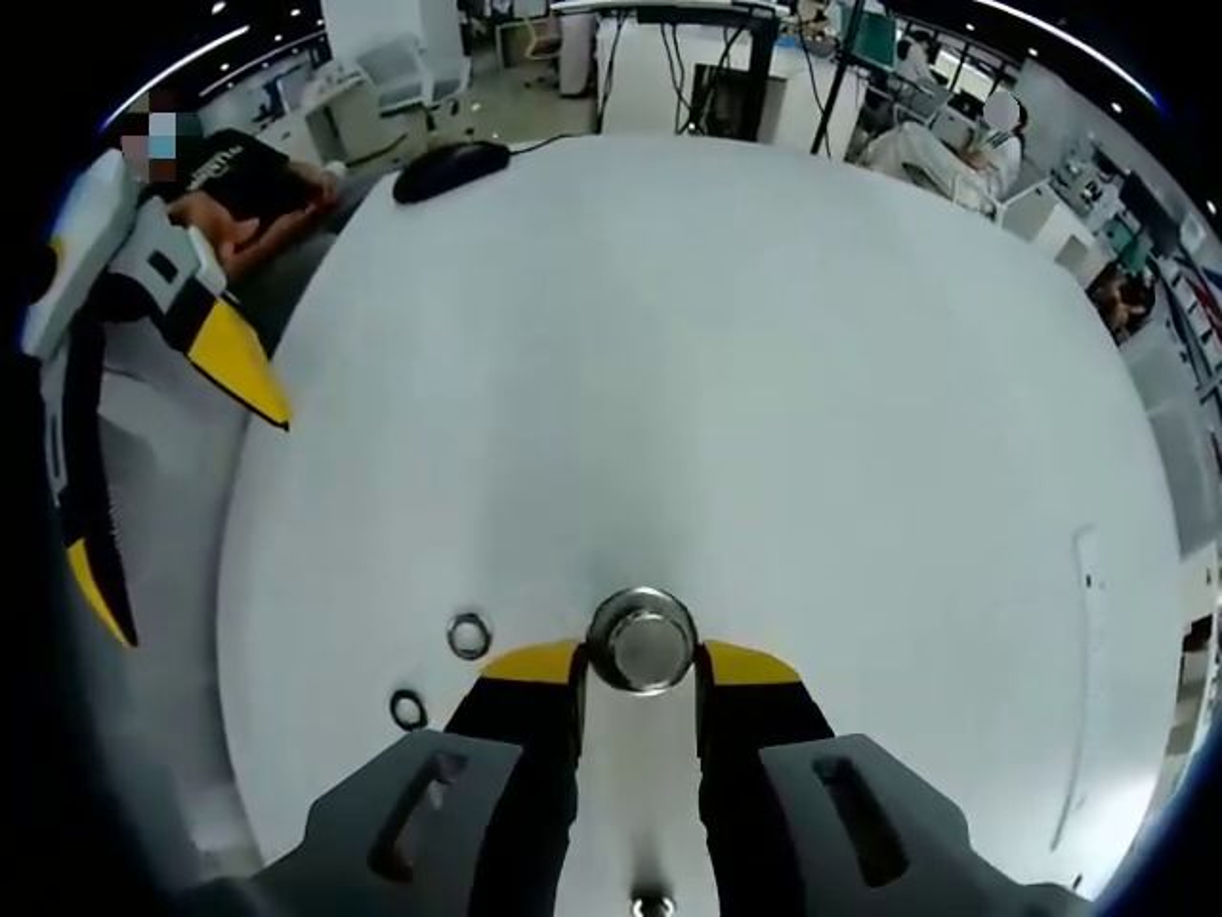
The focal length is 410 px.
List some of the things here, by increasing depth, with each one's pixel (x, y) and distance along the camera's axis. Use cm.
1. small metal part: [407, 709], 12.6 cm
2. small metal part: [468, 633], 14.1 cm
3. black computer mouse: [443, 169], 24.5 cm

